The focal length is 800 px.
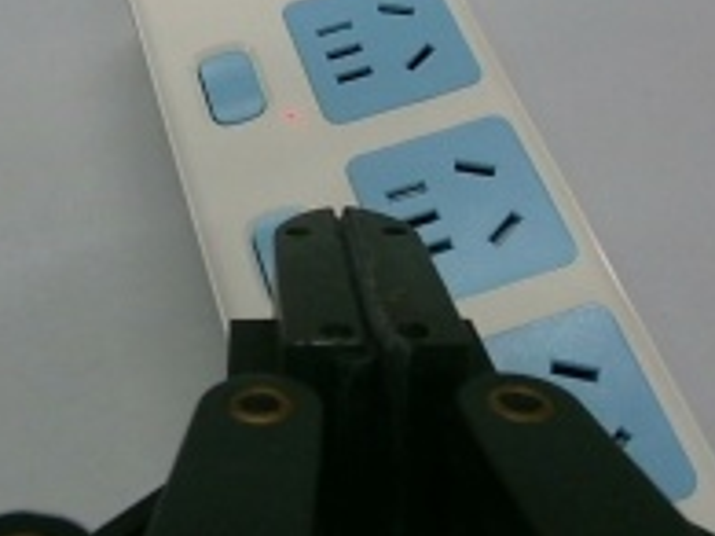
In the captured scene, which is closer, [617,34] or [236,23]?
[236,23]

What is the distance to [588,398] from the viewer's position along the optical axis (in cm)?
13.8

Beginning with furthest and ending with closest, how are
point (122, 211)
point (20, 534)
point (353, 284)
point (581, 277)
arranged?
point (122, 211)
point (581, 277)
point (353, 284)
point (20, 534)

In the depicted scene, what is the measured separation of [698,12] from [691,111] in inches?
1.25

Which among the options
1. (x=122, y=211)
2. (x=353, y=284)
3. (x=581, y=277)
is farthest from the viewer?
(x=122, y=211)

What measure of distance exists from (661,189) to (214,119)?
10.3 cm

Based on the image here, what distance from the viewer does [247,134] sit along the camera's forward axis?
15.8cm

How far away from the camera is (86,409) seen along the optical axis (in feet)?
0.538

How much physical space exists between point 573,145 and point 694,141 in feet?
0.092

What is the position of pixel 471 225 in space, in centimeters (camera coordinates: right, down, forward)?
(2.0, -0.8, 15.0)

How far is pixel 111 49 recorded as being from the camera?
20.2cm

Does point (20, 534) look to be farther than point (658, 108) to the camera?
No

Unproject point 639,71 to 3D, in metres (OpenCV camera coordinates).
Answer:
(0.069, -0.049, 0.202)

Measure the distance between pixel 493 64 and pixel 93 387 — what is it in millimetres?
107

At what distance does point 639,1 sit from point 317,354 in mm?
173

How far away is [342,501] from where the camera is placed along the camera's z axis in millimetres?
77

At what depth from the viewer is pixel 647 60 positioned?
20.4cm

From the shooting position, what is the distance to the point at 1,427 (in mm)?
162

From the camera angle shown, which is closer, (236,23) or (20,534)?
(20,534)

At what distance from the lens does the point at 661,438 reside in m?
0.135

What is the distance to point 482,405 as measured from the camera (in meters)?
0.071

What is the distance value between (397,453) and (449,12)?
118mm

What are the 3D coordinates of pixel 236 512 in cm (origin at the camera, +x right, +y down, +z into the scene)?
(-0.9, 1.7, 5.7)
